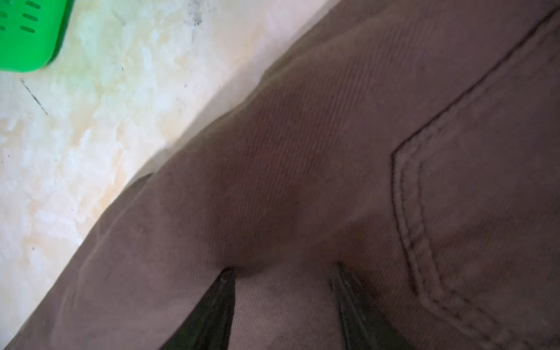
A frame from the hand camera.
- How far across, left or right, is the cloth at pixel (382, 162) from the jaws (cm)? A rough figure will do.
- Right: 4 centimeters.
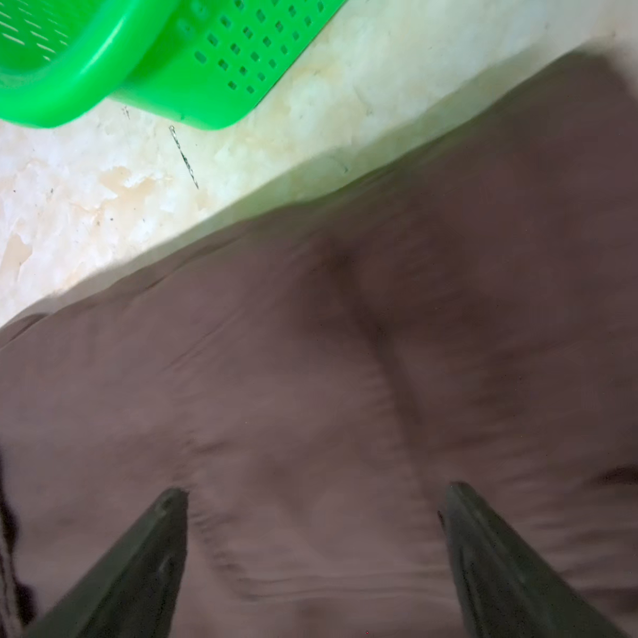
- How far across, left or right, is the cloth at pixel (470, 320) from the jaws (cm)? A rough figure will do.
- Right: 6 centimeters.
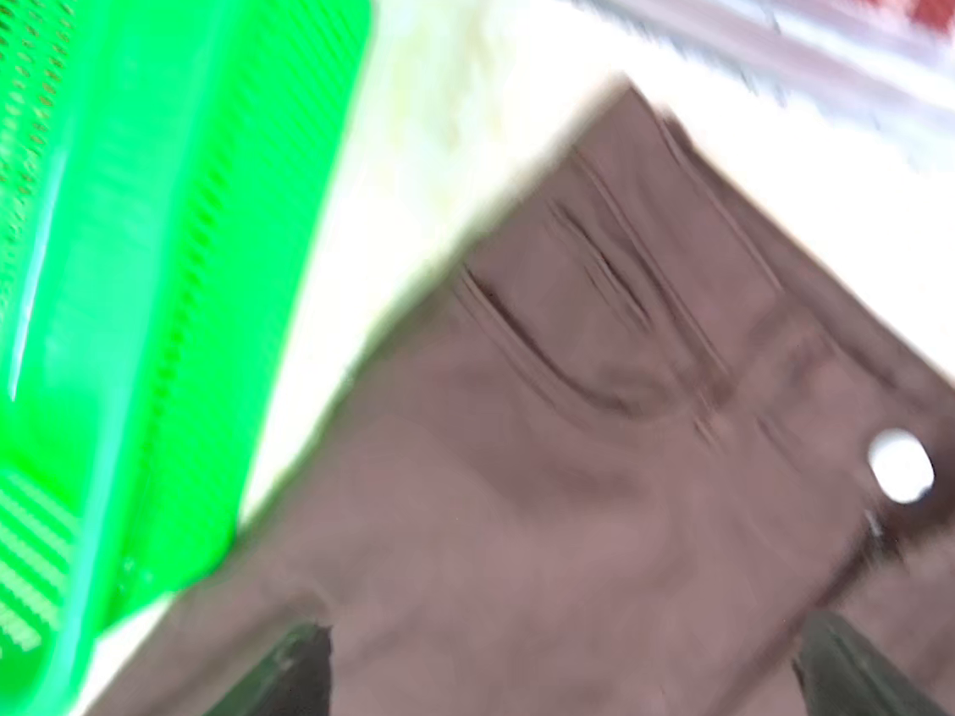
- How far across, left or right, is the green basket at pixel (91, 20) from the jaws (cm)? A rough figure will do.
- Left: 28 centimeters.
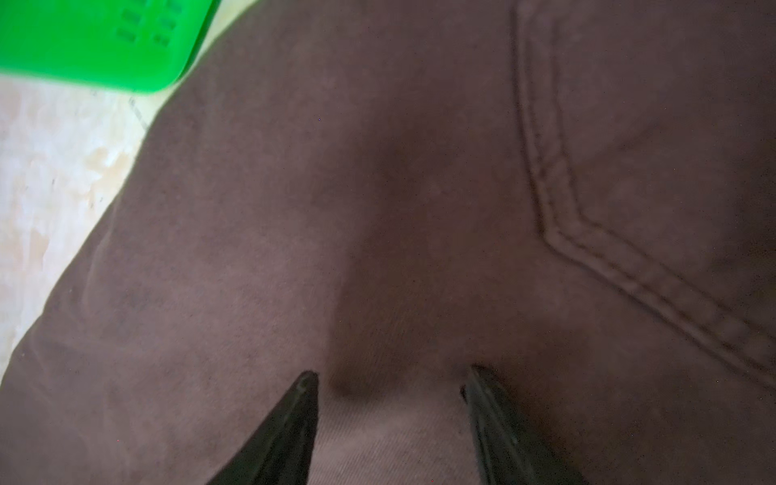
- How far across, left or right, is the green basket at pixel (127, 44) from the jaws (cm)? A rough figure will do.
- Left: 11 centimeters.
